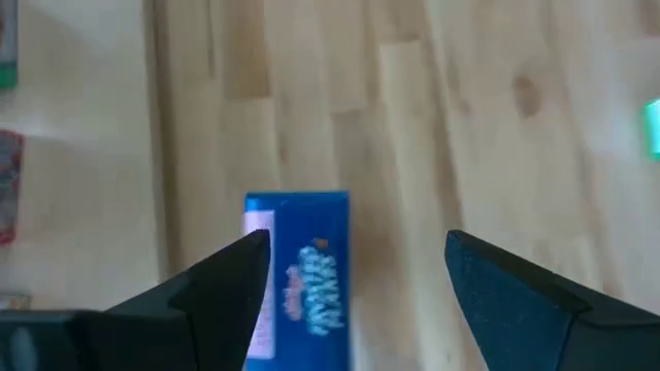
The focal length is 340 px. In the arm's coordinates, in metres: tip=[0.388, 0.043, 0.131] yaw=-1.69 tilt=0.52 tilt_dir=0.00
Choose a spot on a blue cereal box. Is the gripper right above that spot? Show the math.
Blue cereal box: pixel (300, 277)
Going straight down, the gripper lands at: (360, 245)
Error right in the picture ≈ -0.023 m
Error up in the picture ≈ -0.011 m
Picture right, in the arm's axes = (cos(yaw), sin(yaw)) = (cos(-1.69), sin(-1.69)) = (-0.119, -0.993)
Picture up, in the arm's axes = (-sin(yaw), cos(yaw)) = (0.993, -0.119)
Move = error right × picture right + error up × picture up = -0.023 × (-0.119, -0.993) + (-0.011) × (0.993, -0.119) = (-0.008, 0.024) m
New position = tip + move = (0.388, 0.043) + (-0.008, 0.024) = (0.380, 0.067) m
Length of the move = √((-0.008)² + 0.024²) = 0.025 m
Lined up (within 0.02 m)? 0.025 ≥ 0.02, so no
